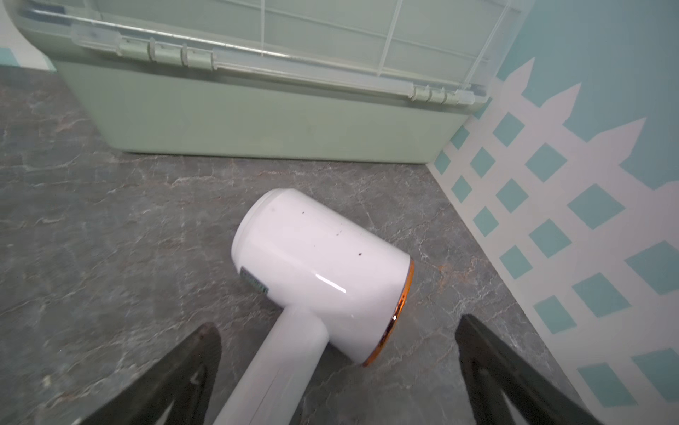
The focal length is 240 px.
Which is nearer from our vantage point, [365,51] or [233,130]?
[365,51]

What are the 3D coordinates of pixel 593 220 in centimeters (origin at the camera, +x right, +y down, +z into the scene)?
(24.9, 1.3, 22.8)

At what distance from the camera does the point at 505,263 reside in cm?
30.6

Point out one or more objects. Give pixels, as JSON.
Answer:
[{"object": "clear lid", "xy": [325, 35]}]

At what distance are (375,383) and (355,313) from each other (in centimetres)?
7.0

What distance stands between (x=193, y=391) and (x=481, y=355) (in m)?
0.10

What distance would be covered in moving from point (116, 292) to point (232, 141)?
0.506 ft

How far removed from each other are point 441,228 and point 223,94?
0.874 ft

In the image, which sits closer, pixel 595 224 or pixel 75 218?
pixel 75 218

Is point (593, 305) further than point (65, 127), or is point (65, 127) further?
point (65, 127)

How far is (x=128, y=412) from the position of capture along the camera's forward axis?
60mm

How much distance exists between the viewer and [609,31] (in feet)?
0.70

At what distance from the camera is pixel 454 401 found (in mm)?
174

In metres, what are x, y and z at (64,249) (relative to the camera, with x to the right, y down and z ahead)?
(-0.201, 0.031, 0.177)

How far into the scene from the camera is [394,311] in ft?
0.44

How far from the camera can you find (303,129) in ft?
0.85

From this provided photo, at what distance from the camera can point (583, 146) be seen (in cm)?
23.2

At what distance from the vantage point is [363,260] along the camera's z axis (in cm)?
14.6
